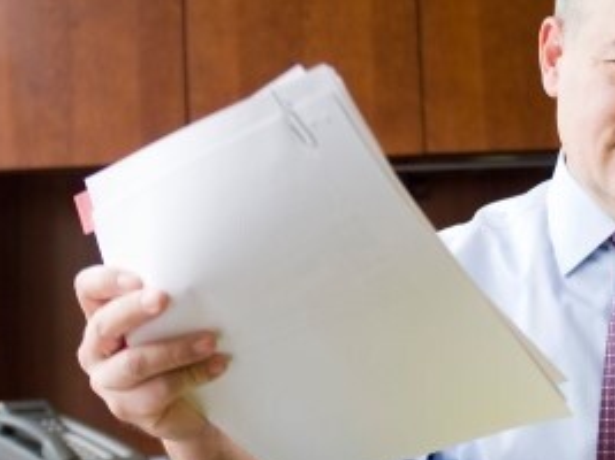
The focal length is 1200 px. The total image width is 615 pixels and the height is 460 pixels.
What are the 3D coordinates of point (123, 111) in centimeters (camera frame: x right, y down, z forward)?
(-40, -26, 260)

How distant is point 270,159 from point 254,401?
0.23 m

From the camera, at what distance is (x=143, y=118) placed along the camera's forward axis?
2598mm

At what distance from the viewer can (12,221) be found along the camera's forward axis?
2967 mm

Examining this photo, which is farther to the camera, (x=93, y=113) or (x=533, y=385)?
(x=93, y=113)

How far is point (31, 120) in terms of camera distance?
8.58 ft

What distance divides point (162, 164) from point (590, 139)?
2.49 ft

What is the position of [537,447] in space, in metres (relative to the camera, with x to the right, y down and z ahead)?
(0.25, 0.23, 1.28)

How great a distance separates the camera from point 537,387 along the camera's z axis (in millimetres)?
797

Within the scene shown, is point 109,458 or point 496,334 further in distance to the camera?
point 109,458

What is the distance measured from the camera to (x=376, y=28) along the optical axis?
2.57 meters

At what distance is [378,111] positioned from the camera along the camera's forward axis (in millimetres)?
2561

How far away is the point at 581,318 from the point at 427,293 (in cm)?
65

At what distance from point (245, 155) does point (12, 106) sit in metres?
2.02

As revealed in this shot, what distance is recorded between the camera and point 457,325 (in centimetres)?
78

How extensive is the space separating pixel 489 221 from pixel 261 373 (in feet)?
2.37

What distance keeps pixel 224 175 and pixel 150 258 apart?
0.09 metres

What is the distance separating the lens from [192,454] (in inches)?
38.7

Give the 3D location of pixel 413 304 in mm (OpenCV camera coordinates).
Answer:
(69, 49, 777)

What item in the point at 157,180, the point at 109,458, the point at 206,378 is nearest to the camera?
the point at 157,180

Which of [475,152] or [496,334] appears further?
[475,152]

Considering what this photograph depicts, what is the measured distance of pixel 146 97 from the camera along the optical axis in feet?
8.51

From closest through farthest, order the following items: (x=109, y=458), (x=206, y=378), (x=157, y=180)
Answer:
1. (x=157, y=180)
2. (x=206, y=378)
3. (x=109, y=458)
